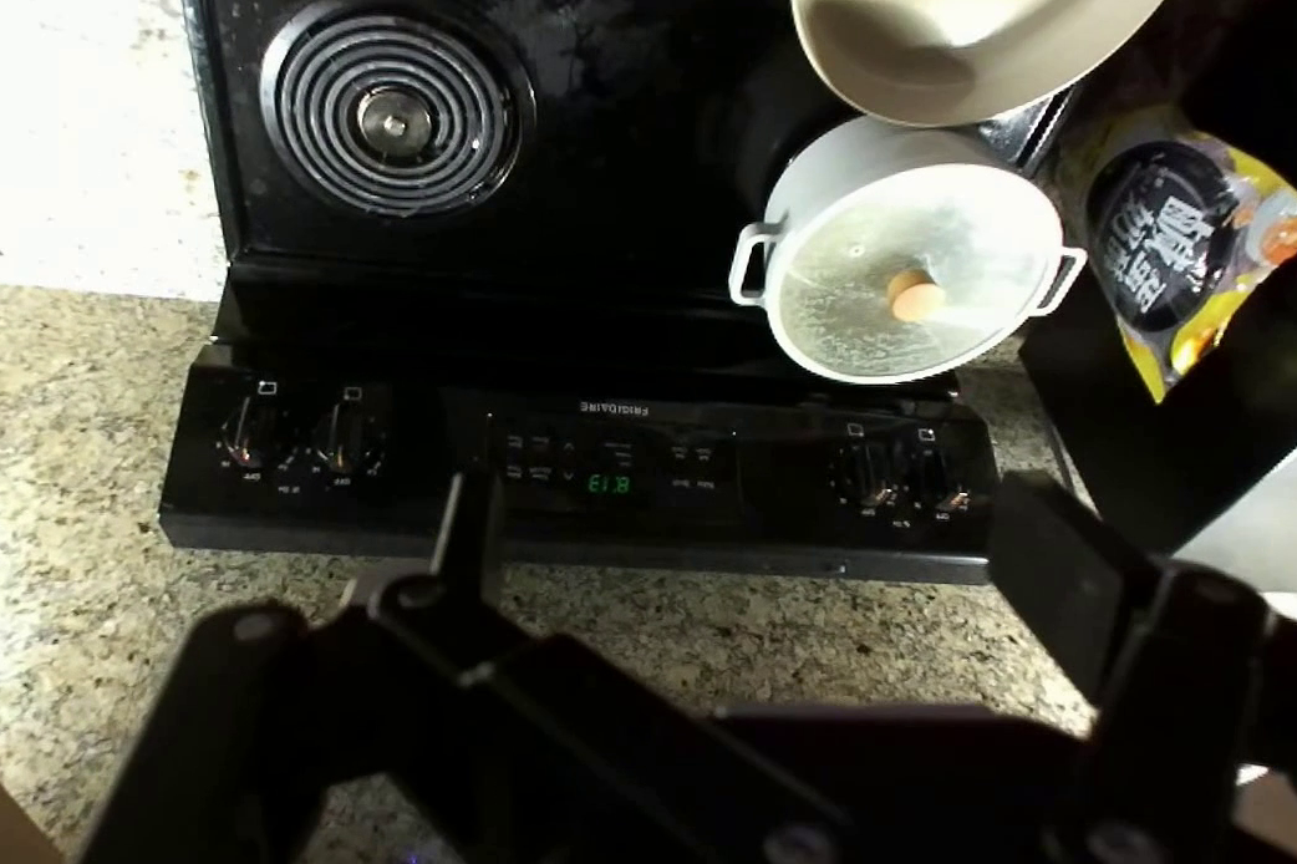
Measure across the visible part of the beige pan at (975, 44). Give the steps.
True size ≈ 24.3 cm
Edge pixels: (803, 48), (1118, 48)
Size in the image = 1118 − 803 = 315 px
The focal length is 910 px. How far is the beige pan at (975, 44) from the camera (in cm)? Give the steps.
Depth = focal length × true size / size in the image = 910 × 24.3 / 315 = 70.2 cm
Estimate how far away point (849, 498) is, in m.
0.843
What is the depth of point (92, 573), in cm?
77.4
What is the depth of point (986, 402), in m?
1.060
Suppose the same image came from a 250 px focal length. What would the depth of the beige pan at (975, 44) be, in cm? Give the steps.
Depth = focal length × true size / size in the image = 250 × 24.3 / 315 = 19.3 cm
